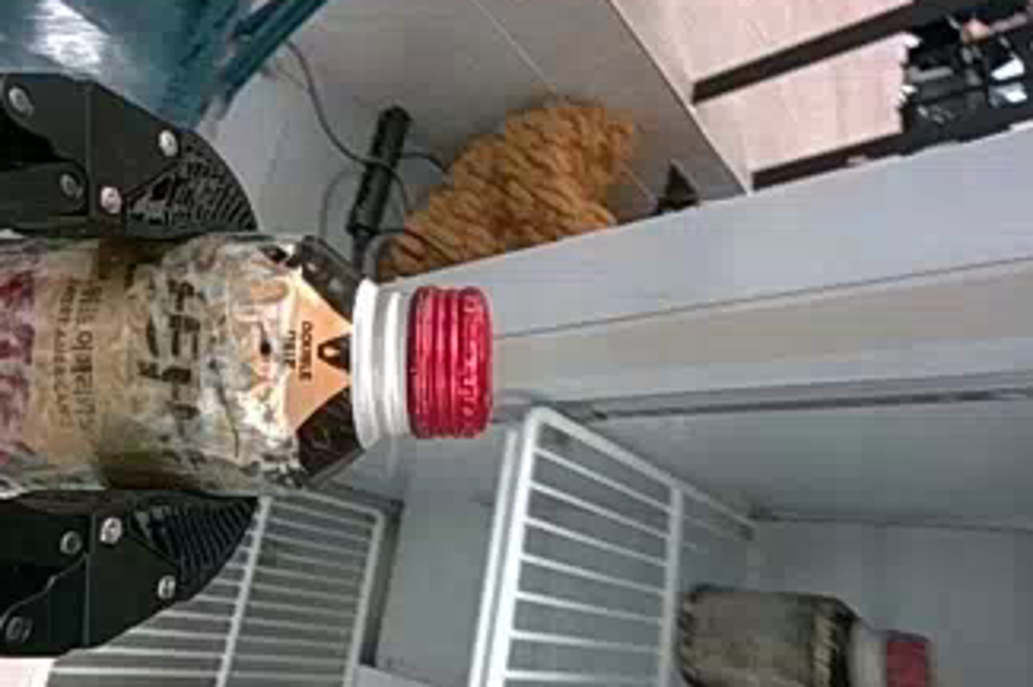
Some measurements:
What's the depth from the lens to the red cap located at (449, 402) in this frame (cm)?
That's 13.4 cm.

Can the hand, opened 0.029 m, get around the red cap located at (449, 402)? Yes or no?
yes

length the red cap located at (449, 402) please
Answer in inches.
Estimated 1.1 in.

